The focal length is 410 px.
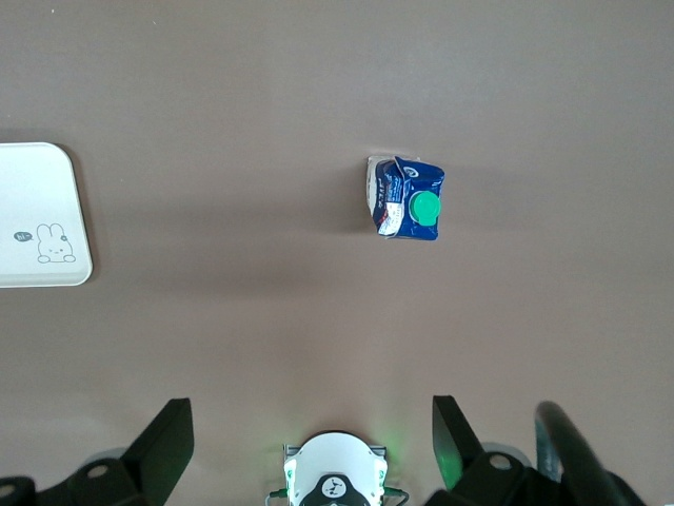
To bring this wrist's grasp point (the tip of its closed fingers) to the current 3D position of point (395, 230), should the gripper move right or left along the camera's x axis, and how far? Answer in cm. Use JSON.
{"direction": "right", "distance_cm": 6.9}

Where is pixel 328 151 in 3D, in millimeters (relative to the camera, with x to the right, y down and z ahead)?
(-17, -151, 595)

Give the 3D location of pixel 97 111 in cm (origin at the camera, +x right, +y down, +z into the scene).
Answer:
(-34.7, -20.6, 57.9)

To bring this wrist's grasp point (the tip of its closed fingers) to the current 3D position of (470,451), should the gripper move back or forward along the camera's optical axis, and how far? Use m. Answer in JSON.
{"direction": "back", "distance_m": 0.050}

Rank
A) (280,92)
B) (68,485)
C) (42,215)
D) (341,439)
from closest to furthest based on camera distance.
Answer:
(68,485), (280,92), (42,215), (341,439)

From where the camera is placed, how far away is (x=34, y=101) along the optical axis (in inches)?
22.65

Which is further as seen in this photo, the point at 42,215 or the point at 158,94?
the point at 42,215

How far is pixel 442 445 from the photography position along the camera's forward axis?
0.135 m

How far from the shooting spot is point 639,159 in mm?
595

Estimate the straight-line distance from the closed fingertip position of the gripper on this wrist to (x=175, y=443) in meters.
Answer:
0.053

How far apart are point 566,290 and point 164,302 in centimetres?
65.1

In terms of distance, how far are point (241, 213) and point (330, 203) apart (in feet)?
0.445

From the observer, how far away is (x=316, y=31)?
55.0 cm

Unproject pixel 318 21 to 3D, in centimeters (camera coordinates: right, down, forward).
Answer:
(-2.8, -31.5, 54.7)

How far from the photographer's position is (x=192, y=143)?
23.33 inches

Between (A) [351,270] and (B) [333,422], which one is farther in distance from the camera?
(B) [333,422]

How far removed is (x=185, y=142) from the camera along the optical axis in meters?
0.592

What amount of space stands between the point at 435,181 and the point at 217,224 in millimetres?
353

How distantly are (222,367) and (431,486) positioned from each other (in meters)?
0.454

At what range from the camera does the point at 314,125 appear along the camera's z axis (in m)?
0.585

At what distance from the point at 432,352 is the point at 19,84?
2.425ft

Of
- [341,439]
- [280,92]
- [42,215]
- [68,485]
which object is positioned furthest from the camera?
[341,439]

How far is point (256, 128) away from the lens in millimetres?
586

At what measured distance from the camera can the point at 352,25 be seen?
1.797 ft

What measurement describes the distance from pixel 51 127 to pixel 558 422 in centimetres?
71.2

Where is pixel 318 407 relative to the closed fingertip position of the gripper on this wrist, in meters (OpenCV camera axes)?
(-0.026, 0.210, 0.556)

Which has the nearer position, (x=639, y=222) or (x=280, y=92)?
(x=280, y=92)
